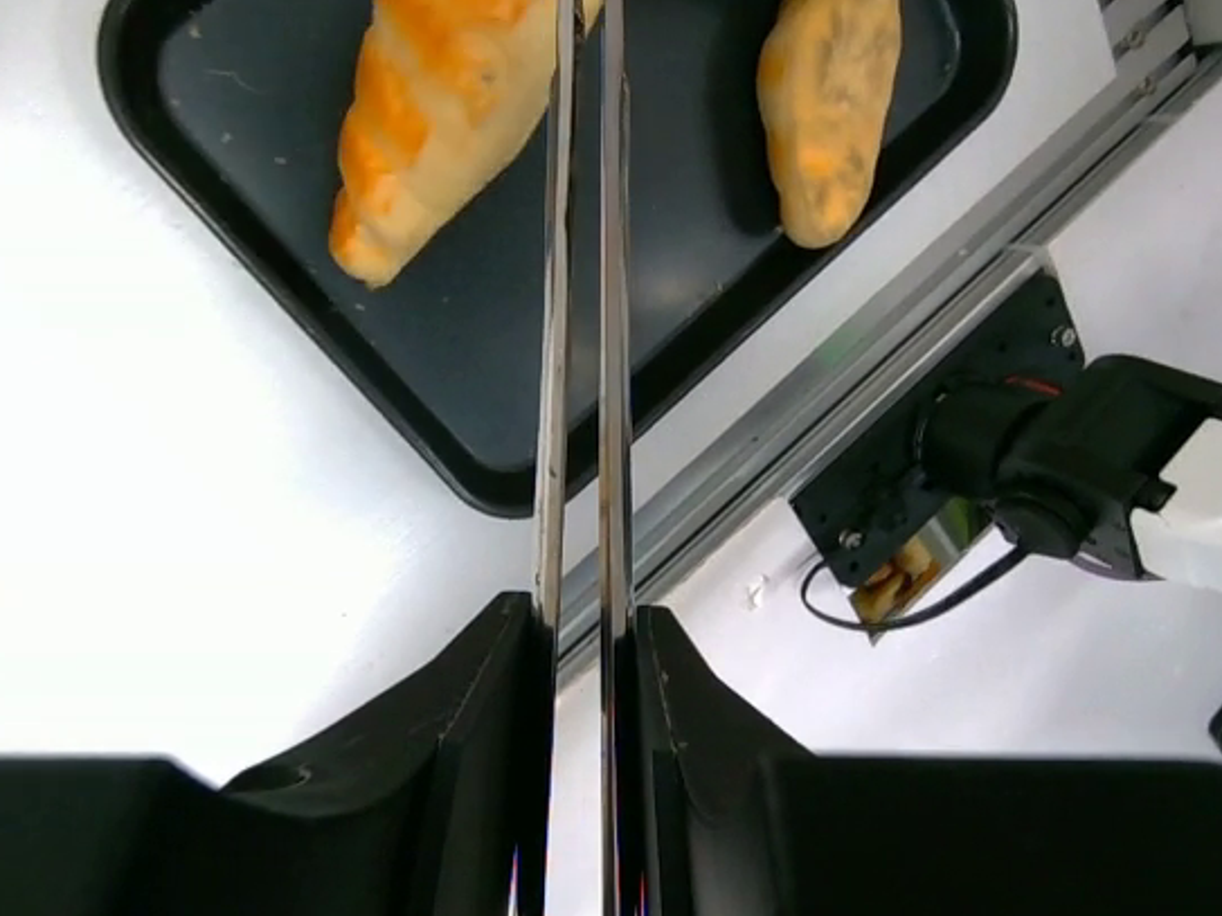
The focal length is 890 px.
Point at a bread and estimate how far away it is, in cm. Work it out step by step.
Location: (460, 48)
Edge pixels: (355, 101), (525, 142)
Span in the image = sqrt((525 - 355)^2 + (142 - 101)^2) = 175 px
True span: about 5.7 cm
Distance from the camera = focal length * true span / span in the image = 890 * 5.7 / 175 = 29.0 cm
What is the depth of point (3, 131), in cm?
28.7
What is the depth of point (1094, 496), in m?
0.359
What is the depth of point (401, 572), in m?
0.391
